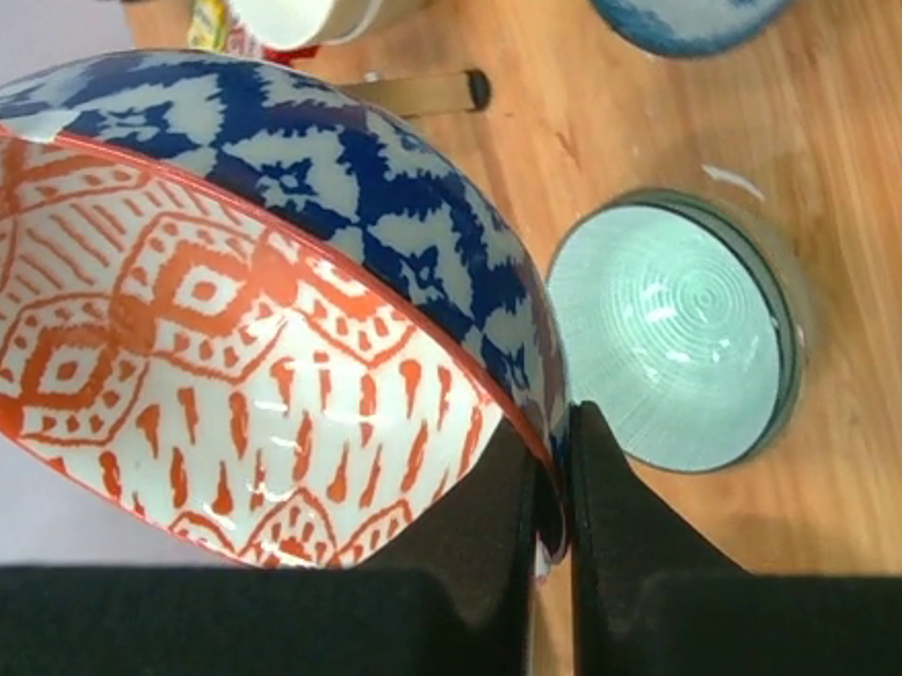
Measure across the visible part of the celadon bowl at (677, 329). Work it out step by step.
Actual size ≈ 11.5 cm
Edges: (645, 191), (710, 471)
Apparent size = √((710 - 645)² + (471 - 191)²) = 287 px
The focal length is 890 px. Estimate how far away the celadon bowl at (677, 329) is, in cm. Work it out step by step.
Depth = focal length · actual size / apparent size = 890 · 11.5 / 287 = 35.7 cm
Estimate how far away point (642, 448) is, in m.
0.377
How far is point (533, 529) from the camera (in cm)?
8.6
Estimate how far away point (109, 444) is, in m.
0.170
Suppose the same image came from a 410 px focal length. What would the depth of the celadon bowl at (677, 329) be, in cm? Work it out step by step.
Depth = focal length · actual size / apparent size = 410 · 11.5 / 287 = 16.4 cm
